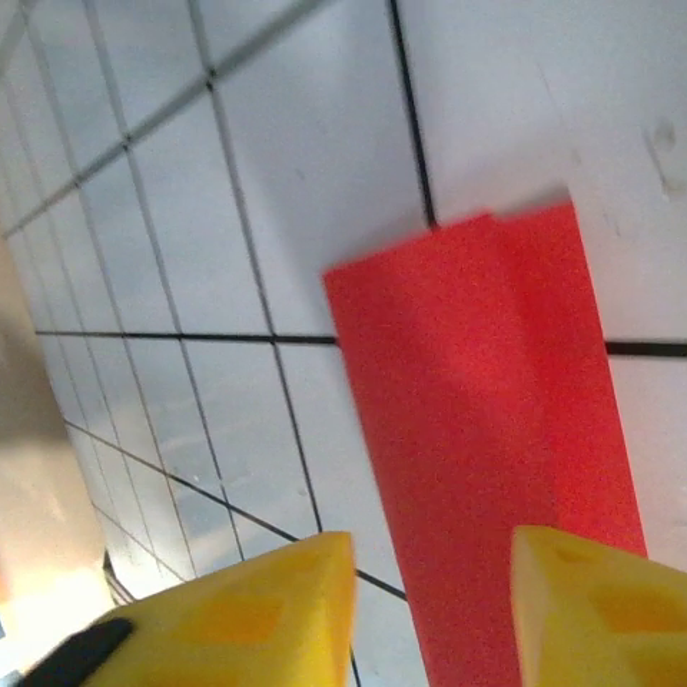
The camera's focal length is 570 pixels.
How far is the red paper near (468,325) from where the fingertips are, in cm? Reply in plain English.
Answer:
My estimate: 6.6 centimeters.
